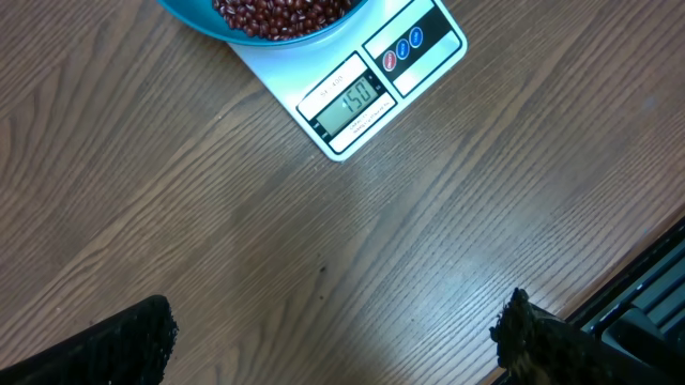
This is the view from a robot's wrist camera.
is the camera less than 500 mm away from the scale @ x=353, y=96 Answer: Yes
So how far away from us is pixel x=275, y=176 in this picture? Answer: Approximately 312 mm
How much is the distance from pixel x=490, y=102 to the scale @ x=353, y=96? Answer: Approximately 125 mm
